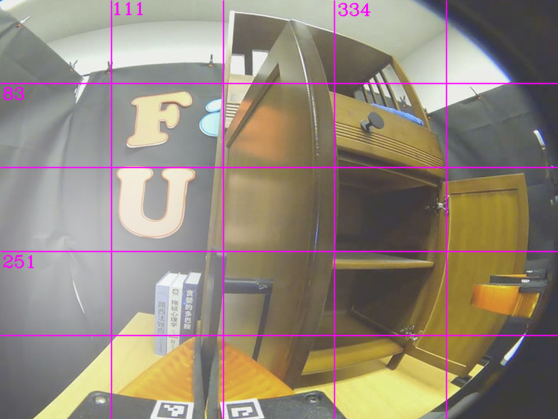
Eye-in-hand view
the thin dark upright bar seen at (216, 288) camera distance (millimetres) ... 104
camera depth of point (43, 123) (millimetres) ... 505
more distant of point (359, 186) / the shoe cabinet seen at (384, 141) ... point (359, 186)
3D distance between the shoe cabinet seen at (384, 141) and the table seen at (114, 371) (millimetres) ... 837
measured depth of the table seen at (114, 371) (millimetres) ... 310
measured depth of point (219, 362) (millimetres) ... 93
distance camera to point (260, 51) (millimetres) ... 497
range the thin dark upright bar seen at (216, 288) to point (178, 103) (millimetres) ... 1022
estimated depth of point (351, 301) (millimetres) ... 828
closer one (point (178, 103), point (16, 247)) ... point (16, 247)
